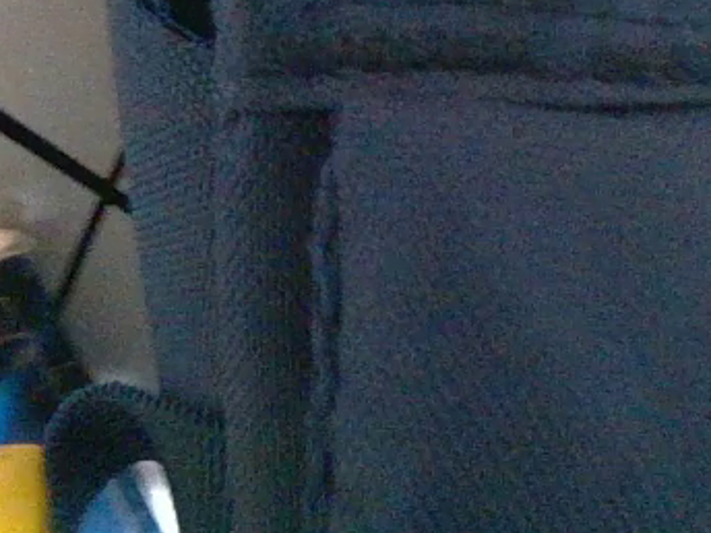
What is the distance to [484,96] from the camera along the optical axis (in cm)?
6.5

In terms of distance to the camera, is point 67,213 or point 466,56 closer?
point 466,56

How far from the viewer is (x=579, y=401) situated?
6.3 centimetres

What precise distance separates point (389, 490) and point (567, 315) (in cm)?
1.9

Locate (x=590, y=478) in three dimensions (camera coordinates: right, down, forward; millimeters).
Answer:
(18, 16, 62)

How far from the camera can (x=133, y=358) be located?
0.20 metres

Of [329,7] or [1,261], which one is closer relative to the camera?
[329,7]

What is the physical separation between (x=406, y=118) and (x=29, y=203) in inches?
4.61

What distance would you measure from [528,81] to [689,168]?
14 millimetres

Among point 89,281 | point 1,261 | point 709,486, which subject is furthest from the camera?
point 89,281

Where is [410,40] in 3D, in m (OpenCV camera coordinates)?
(0.005, -0.019, 0.066)

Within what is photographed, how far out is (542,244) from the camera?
2.51 inches

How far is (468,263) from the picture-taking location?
64 millimetres

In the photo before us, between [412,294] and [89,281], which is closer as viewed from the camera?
[412,294]

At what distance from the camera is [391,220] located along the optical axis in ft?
0.21

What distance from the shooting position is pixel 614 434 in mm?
62

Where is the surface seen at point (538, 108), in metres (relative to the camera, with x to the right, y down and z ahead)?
(0.015, -0.013, 0.065)

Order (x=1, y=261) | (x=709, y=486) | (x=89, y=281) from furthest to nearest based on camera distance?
(x=89, y=281), (x=1, y=261), (x=709, y=486)

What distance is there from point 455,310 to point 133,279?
5.62 inches

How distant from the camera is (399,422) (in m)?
0.07

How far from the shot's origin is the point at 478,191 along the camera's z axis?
6.4 centimetres
